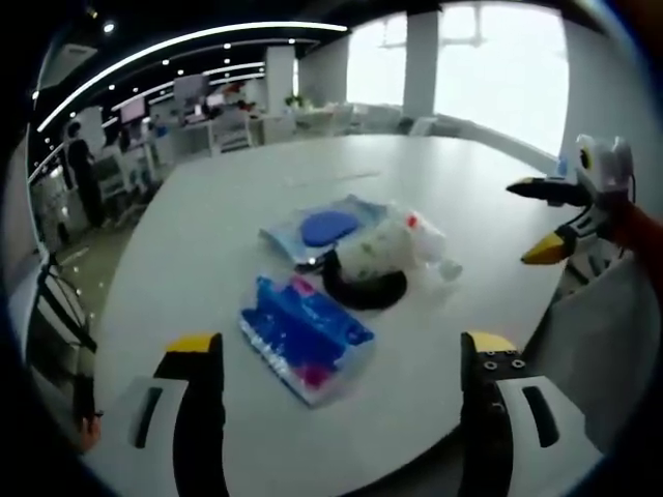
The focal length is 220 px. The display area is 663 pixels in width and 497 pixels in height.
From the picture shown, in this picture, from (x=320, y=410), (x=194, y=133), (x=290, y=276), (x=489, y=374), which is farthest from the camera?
(x=194, y=133)

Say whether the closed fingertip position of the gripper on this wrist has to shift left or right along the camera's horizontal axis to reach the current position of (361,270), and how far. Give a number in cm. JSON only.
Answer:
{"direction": "right", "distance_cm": 2.7}

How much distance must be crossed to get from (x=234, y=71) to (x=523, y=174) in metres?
6.18

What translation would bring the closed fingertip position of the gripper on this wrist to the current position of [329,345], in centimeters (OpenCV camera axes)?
(-0.7, 4.0, 5.6)

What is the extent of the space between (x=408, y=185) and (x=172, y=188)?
2.577 feet

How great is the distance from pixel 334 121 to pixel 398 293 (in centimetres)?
275.8

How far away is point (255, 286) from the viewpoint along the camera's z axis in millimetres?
285

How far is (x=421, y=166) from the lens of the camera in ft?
2.45

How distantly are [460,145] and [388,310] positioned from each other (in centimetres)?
154.1

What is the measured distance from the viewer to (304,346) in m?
0.19

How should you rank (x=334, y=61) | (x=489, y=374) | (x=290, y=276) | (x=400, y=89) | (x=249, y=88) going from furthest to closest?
1. (x=249, y=88)
2. (x=334, y=61)
3. (x=400, y=89)
4. (x=290, y=276)
5. (x=489, y=374)

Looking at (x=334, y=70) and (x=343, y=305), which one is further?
(x=334, y=70)

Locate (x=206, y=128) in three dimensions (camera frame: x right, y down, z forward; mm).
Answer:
(-1372, -1174, 1727)

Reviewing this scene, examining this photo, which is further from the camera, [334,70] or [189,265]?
[334,70]

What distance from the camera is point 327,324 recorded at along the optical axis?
0.22 m

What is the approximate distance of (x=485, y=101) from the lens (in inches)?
67.23

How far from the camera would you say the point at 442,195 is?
1.784ft

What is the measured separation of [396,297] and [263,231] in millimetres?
227

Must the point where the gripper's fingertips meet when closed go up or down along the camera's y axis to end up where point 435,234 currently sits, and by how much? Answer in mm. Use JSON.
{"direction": "up", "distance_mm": 64}

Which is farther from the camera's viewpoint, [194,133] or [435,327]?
[194,133]

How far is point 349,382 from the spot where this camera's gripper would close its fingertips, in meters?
0.11

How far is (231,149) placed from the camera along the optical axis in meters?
2.56

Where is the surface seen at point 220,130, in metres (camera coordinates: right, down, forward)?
(-1.623, -1.516, 2.364)

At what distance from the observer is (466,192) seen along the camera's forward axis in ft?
1.91

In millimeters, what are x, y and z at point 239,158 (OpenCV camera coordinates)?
(-425, -357, 813)

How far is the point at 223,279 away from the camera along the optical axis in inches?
11.44

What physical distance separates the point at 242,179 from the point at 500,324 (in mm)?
711
